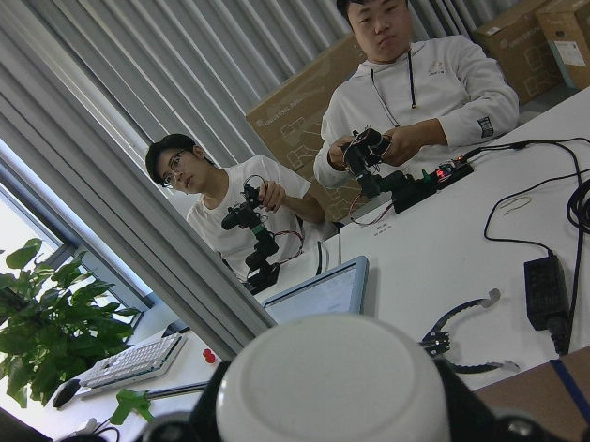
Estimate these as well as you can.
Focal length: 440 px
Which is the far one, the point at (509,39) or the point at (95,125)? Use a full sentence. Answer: Comparing how far the point at (509,39) and the point at (95,125) are from the camera, the farther is the point at (509,39).
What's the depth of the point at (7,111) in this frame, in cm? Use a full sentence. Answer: In camera coordinates, the point at (7,111) has a depth of 33.7 centimetres.
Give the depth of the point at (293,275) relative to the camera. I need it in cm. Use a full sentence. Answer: From where the picture was taken, the point at (293,275) is about 111.9 centimetres away.
